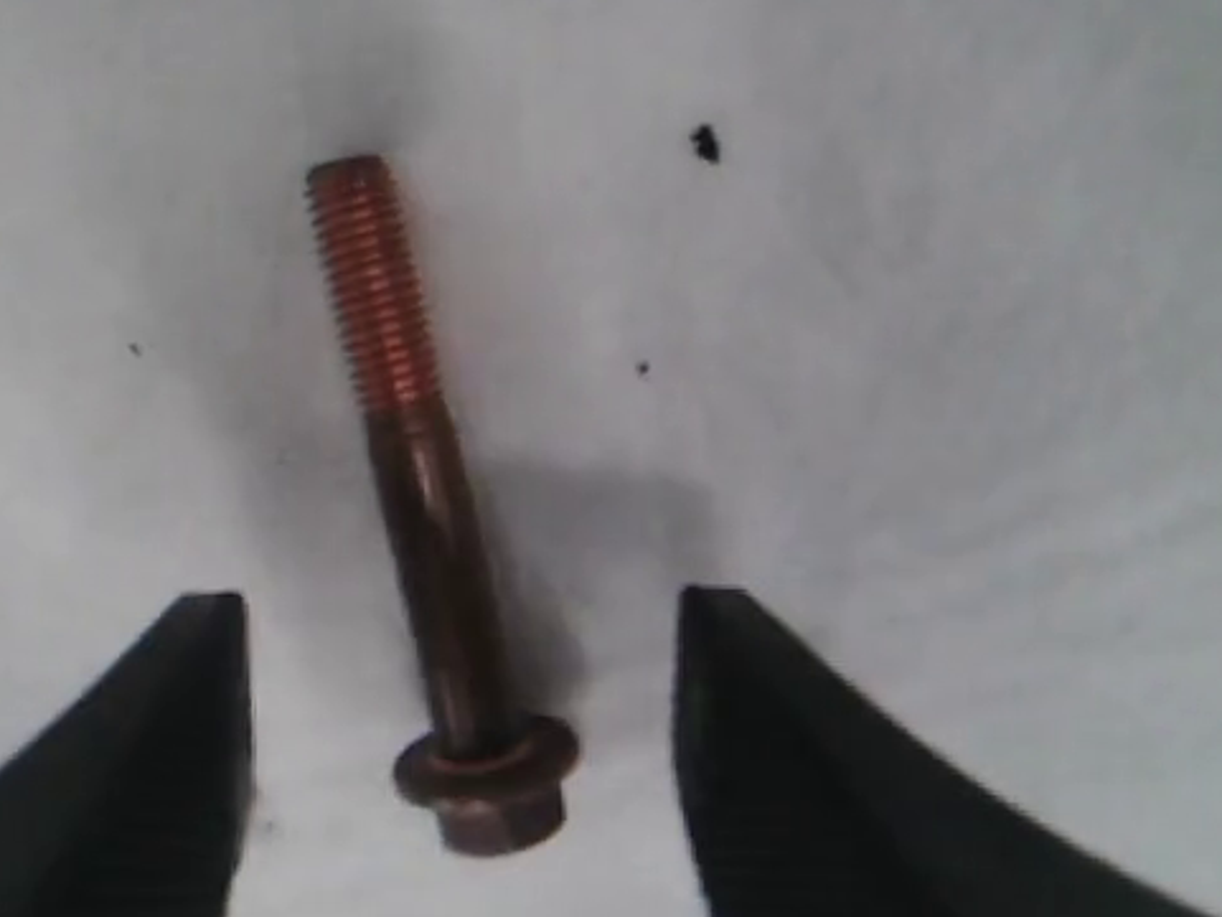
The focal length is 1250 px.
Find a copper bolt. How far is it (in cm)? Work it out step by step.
Pixel: (425, 499)
Edges: (313, 228), (515, 849)
Size in the image = √((515 - 313)² + (849 - 228)²) = 653 px
Real size ≈ 7.2 cm
Distance from the camera = focal length × real size / size in the image = 1250 × 7.2 / 653 = 13.8 cm
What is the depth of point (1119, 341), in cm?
12.9
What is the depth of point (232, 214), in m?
0.141
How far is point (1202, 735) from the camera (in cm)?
13.6
